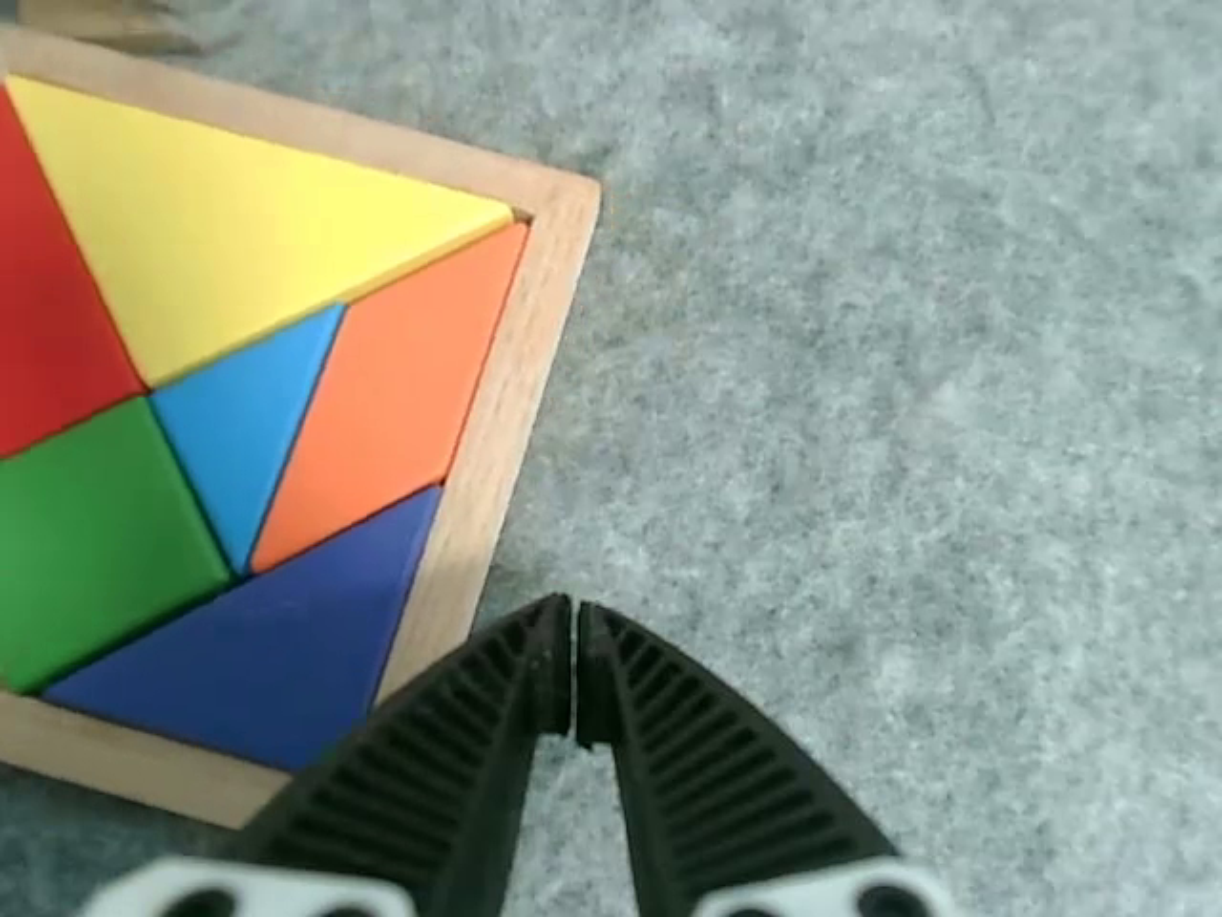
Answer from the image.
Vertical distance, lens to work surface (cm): 14.8
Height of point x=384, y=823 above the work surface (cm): 5.8
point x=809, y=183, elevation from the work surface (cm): 0.0
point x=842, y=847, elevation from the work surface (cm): 6.2
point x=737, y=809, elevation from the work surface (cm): 5.7
